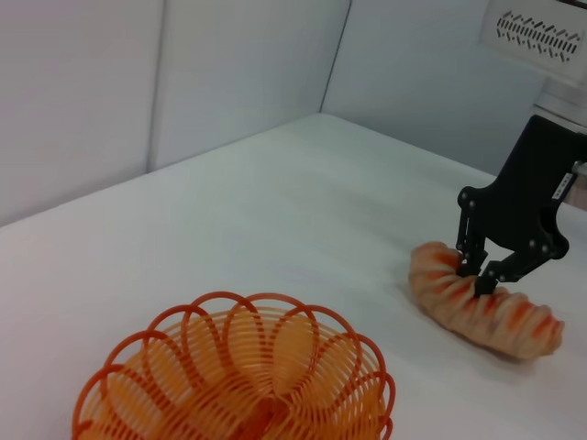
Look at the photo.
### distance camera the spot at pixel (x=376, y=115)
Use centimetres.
84.6 centimetres

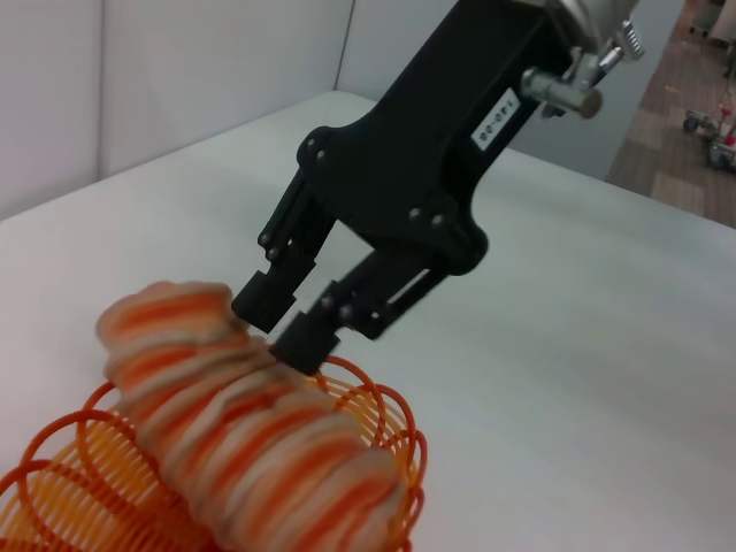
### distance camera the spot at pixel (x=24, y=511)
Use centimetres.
23.3 centimetres

